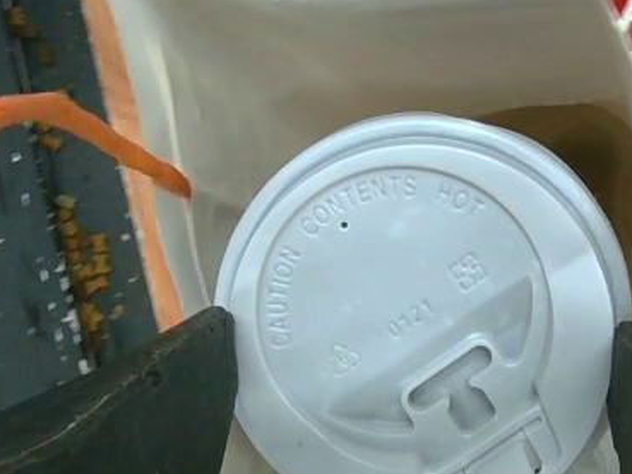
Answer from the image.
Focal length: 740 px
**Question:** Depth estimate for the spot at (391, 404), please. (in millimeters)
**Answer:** 146

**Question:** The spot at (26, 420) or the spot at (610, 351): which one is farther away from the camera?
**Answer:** spot at (610, 351)

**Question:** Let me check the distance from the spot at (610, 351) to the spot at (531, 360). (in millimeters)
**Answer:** 15

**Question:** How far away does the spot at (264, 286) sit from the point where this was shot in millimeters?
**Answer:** 149

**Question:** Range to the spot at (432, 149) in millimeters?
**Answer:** 139

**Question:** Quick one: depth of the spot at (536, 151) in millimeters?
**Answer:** 137

